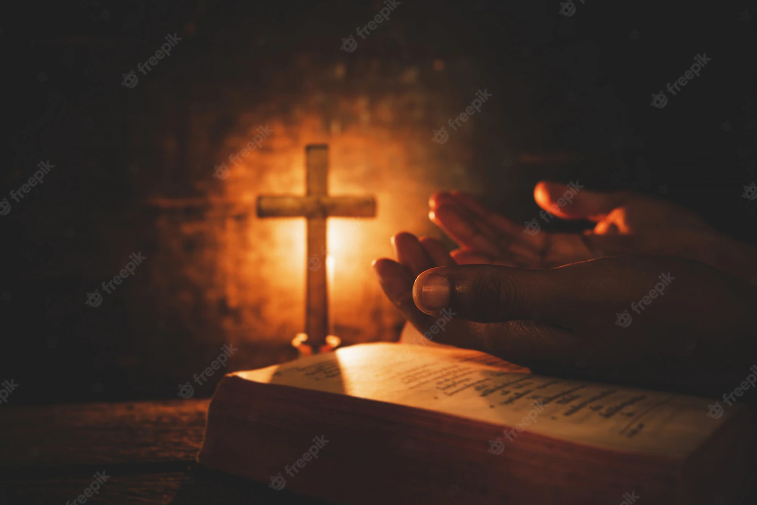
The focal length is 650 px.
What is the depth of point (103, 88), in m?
0.523
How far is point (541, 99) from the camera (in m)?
0.556
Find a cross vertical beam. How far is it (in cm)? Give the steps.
Position in the image: (317, 248)
Edge pixels: (316, 351), (318, 144)
Span in the image = √((318 - 316)² + (351 - 144)²) = 207 px
Physical span ≈ 16.3 cm
Distance = focal length × physical span / span in the image = 650 × 16.3 / 207 = 51.2 cm
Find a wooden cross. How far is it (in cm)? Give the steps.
Position in the image: (316, 231)
Edge pixels: (316, 144), (316, 351)
Span in the image = 351 - 144 = 207 px
Physical span ≈ 16.3 cm
Distance = focal length × physical span / span in the image = 650 × 16.3 / 207 = 51.2 cm
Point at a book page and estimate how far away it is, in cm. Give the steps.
Position in the image: (507, 396)
Edge pixels: (238, 373), (711, 430)
Span in the image = √((711 - 238)² + (430 - 373)²) = 476 px
Physical span ≈ 19.7 cm
Distance = focal length × physical span / span in the image = 650 × 19.7 / 476 = 26.9 cm
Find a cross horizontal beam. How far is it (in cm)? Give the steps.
Position in the image: (316, 207)
Edge pixels: (257, 205), (376, 207)
Span in the image = √((376 - 257)² + (207 - 205)²) = 119 px
Physical span ≈ 9.3 cm
Distance = focal length × physical span / span in the image = 650 × 9.3 / 119 = 50.8 cm
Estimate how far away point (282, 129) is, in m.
0.554
